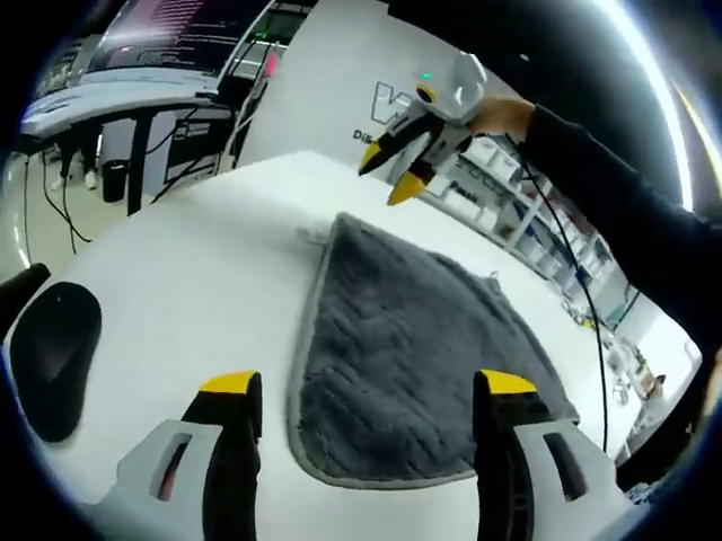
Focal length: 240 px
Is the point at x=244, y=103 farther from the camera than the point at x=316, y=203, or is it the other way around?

The point at x=244, y=103

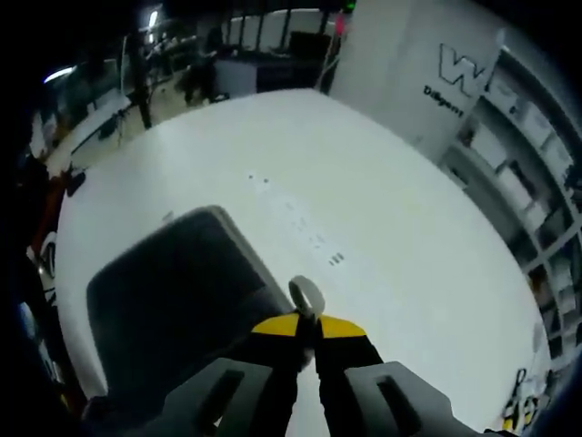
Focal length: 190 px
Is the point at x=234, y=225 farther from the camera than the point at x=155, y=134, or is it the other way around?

The point at x=155, y=134

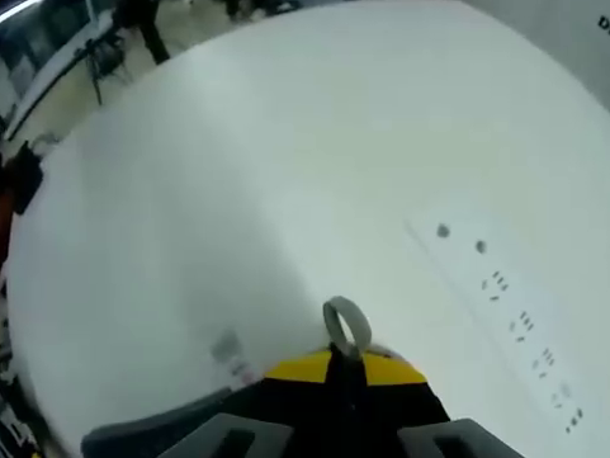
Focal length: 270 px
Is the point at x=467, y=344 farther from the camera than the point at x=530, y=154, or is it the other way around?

The point at x=530, y=154

